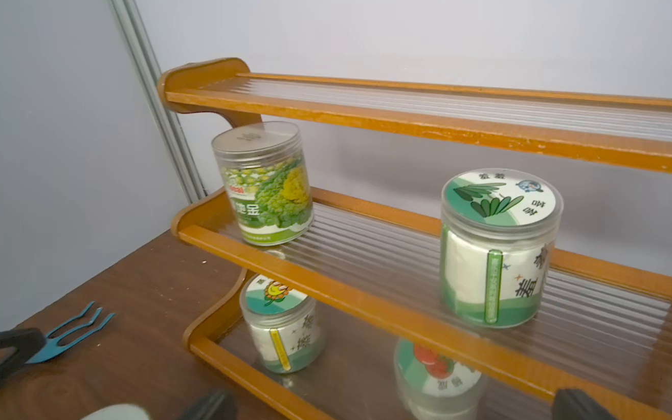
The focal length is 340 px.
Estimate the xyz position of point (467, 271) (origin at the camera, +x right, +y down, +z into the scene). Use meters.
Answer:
(0.093, 0.040, 0.230)

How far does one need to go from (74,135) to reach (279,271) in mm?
549

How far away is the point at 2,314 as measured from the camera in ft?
2.030

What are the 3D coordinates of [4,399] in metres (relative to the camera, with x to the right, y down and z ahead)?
(-0.395, 0.214, 0.467)

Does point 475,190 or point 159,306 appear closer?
point 475,190

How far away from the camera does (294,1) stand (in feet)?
1.650

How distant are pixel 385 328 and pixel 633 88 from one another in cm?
34.8

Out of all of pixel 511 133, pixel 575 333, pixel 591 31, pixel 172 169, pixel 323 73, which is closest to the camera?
pixel 511 133

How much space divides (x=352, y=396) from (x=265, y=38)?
495mm

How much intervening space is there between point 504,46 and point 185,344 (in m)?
0.508

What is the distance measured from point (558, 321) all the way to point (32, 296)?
78.9 cm

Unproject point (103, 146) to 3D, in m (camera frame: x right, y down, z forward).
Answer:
(-0.426, -0.109, 0.700)

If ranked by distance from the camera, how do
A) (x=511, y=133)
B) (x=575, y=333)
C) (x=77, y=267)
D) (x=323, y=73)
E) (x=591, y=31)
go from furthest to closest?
(x=77, y=267)
(x=323, y=73)
(x=591, y=31)
(x=575, y=333)
(x=511, y=133)

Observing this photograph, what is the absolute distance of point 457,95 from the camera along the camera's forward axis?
25.4cm

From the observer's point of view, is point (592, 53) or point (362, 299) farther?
point (592, 53)

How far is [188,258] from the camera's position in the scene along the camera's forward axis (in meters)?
0.656

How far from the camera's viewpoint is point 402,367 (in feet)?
0.950

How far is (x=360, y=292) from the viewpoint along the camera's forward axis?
0.291 metres

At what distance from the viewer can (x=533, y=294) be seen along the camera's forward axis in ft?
0.752

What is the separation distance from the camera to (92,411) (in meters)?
0.431

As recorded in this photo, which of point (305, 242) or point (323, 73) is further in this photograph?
point (323, 73)

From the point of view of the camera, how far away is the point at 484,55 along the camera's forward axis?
39.4 cm

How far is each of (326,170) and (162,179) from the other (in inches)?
15.88
